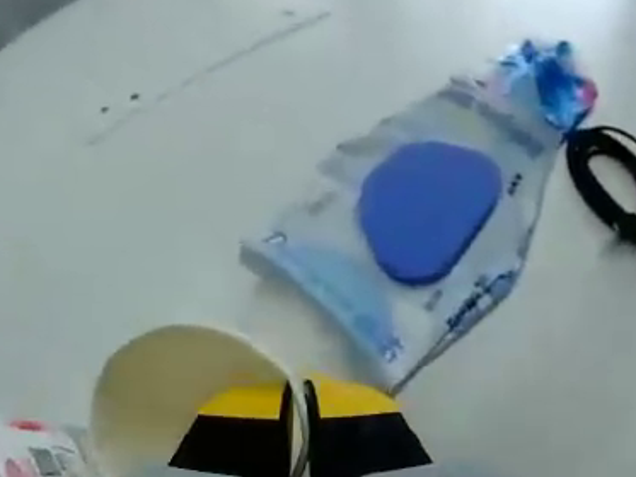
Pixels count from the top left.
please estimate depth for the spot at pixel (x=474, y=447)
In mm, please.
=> The camera is 151 millimeters from the spot at pixel (x=474, y=447).
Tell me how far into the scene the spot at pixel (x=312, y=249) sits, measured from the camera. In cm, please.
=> Depth: 19.2 centimeters.
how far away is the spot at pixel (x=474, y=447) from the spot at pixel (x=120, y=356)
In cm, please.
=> About 16.8 centimeters apart.
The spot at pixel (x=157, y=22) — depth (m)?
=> It's roughly 0.388 meters from the lens.
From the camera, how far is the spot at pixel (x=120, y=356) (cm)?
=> Approximately 10.2 centimeters.
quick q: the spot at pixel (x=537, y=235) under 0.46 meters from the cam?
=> yes
